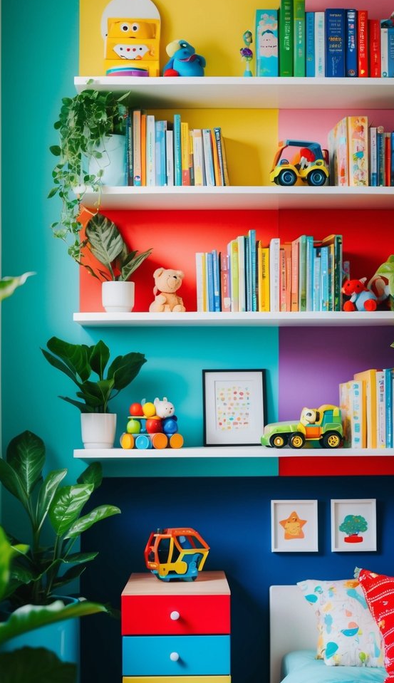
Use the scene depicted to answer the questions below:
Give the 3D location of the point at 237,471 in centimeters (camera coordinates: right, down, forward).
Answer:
(16, 50, 297)

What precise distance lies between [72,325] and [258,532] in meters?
1.08

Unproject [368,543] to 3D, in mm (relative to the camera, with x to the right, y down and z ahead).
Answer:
(662, 780, 2946)

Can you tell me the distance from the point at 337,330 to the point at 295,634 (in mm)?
1167

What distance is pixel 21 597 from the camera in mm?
2632

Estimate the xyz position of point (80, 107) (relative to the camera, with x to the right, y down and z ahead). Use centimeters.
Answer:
(-40, -82, 275)

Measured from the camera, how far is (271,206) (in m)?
2.99

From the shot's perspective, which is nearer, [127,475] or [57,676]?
[57,676]

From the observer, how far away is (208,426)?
296cm

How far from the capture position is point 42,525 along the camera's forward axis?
2.88 meters

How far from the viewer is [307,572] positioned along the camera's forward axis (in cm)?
294

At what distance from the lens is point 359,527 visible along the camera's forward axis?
2.95 meters

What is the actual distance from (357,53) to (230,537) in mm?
1860

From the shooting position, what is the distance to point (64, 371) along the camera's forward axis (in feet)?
9.21

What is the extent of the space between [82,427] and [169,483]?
414 millimetres

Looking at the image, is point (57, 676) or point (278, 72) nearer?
point (57, 676)

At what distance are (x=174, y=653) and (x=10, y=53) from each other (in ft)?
7.53

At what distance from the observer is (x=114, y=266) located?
9.68 feet

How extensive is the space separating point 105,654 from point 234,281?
1.50 meters

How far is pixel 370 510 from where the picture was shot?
295cm

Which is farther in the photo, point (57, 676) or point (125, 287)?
point (125, 287)
